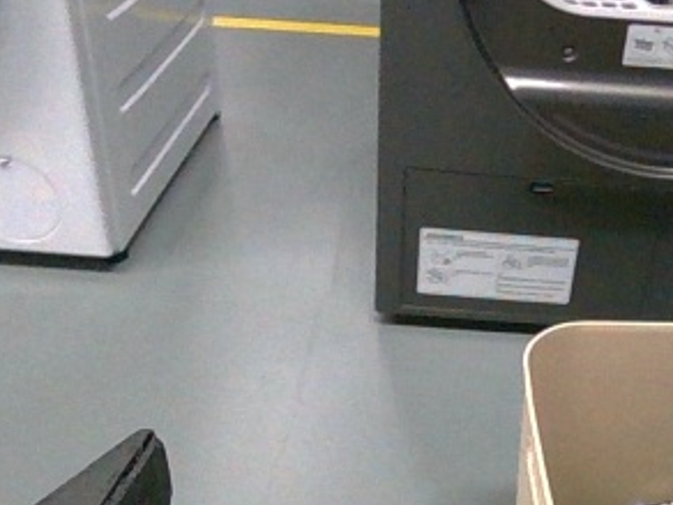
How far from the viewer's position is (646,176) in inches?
35.80

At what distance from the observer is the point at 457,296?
1.04m

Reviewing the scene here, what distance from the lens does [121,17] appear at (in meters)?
1.13

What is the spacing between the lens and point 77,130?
3.565ft

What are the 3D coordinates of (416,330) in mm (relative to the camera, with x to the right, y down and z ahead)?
(95, 93, 1085)

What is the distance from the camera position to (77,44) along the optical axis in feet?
3.41

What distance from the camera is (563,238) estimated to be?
3.214ft

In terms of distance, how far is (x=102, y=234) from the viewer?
1.16 meters

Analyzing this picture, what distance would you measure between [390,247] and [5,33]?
1.543 feet

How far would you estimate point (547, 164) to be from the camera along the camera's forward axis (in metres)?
0.94

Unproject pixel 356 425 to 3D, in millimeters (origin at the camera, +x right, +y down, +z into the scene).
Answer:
(21, 178, 943)

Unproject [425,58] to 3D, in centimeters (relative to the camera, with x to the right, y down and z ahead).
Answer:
(8.8, -18.9, 90.8)

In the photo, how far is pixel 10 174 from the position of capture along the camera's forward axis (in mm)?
1128

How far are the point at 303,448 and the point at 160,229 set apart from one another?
48.8cm

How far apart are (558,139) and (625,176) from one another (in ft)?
0.27
